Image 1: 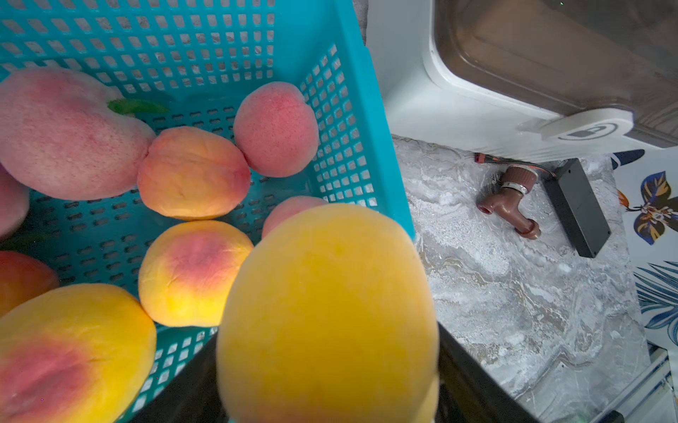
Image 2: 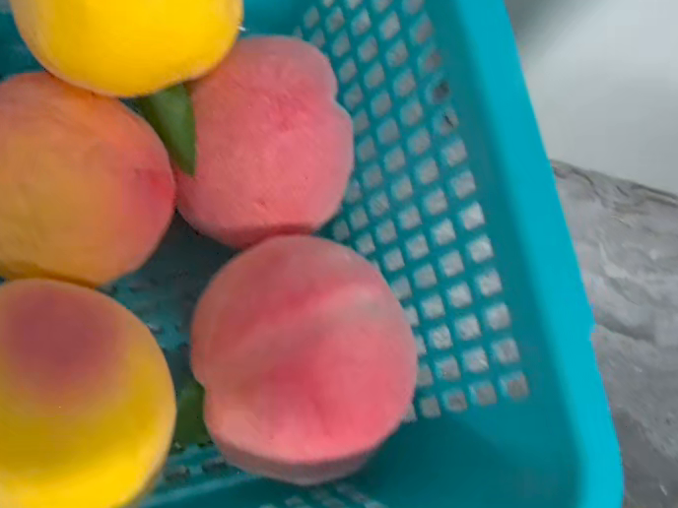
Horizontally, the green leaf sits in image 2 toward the left.
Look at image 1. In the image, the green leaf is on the left.
